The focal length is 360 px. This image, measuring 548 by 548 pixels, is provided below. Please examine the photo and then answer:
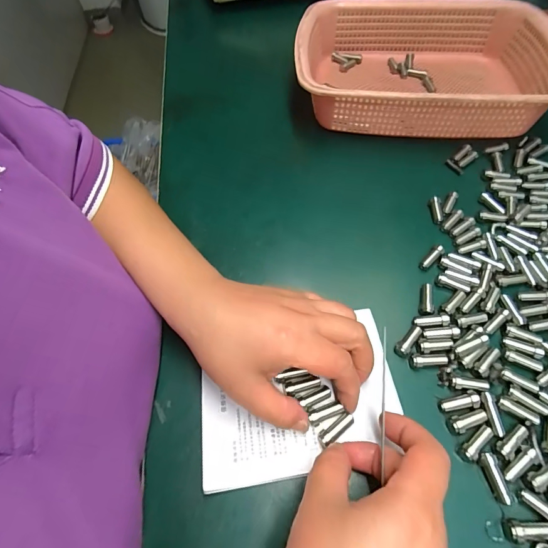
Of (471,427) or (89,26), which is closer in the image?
(471,427)

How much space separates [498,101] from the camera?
32.9cm

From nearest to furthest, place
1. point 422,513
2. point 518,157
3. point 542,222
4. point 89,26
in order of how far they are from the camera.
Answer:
1. point 422,513
2. point 542,222
3. point 518,157
4. point 89,26

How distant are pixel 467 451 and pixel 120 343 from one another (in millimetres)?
235

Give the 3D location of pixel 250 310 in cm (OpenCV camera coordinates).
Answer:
(-1.5, 2.1, 24.2)

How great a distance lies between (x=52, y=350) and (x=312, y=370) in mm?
150

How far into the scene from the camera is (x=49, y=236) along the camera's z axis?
0.214m

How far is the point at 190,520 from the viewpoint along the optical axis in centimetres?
24.6

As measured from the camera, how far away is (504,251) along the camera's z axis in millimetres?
320

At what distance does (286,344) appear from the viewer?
9.06 inches

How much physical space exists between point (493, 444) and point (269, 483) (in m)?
0.151

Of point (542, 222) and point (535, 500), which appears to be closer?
point (535, 500)

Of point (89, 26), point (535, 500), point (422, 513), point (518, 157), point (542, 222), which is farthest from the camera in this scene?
point (89, 26)

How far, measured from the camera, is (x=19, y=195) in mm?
208

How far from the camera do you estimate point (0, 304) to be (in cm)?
18.4

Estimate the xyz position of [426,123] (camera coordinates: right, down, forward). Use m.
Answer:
(0.169, -0.169, 0.370)

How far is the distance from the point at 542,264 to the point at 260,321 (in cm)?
25.9

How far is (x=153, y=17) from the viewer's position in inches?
74.02

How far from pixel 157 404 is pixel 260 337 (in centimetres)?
10.2

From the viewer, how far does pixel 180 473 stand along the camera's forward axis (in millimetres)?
259

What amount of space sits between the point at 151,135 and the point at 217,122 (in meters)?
0.802

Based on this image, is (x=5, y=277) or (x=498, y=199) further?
(x=498, y=199)

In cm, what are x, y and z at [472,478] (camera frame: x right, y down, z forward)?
(12.9, 12.9, 25.2)
